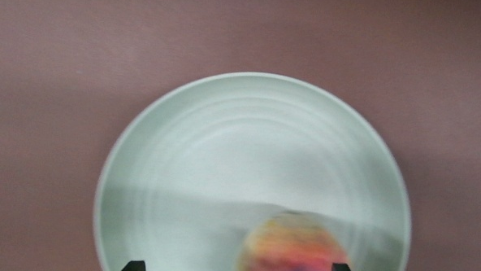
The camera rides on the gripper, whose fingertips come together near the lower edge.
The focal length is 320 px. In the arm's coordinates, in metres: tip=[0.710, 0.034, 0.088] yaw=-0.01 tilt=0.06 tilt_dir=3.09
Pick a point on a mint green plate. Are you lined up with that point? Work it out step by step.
Mint green plate: pixel (233, 150)
Spot straight below the gripper: (254, 219)
Gap right in the picture ≈ -0.016 m
Gap up in the picture ≈ 0.054 m
Picture right, in the arm's axes = (cos(yaw), sin(yaw)) = (cos(-0.01), sin(-0.01)) = (1.000, -0.010)
Picture up, in the arm's axes = (-sin(yaw), cos(yaw)) = (0.010, 1.000)
Move = gap right × picture right + gap up × picture up = -0.016 × (1.000, -0.010) + 0.054 × (0.010, 1.000) = (-0.015, 0.054) m
Goal = tip + move = (0.710, 0.034) + (-0.015, 0.054) = (0.695, 0.088) m
Length of the move = √((-0.015)² + 0.054²) = 0.056 m
Lined up (within 0.02 m)? 0.056 ≥ 0.02, so no
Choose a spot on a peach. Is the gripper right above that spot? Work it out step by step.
Peach: pixel (296, 264)
Spot straight below the gripper: (254, 219)
Gap right in the picture ≈ 0.032 m
Gap up in the picture ≈ -0.027 m
Picture right, in the arm's axes = (cos(yaw), sin(yaw)) = (cos(-0.01), sin(-0.01)) = (1.000, -0.010)
Picture up, in the arm's axes = (-sin(yaw), cos(yaw)) = (0.010, 1.000)
Move = gap right × picture right + gap up × picture up = 0.032 × (1.000, -0.010) + (-0.027) × (0.010, 1.000) = (0.032, -0.027) m
Goal = tip + move = (0.710, 0.034) + (0.032, -0.027) = (0.742, 0.007) m
Length of the move = √(0.032² + (-0.027)²) = 0.042 m
Lined up (within 0.02 m)? 0.042 ≥ 0.02, so no
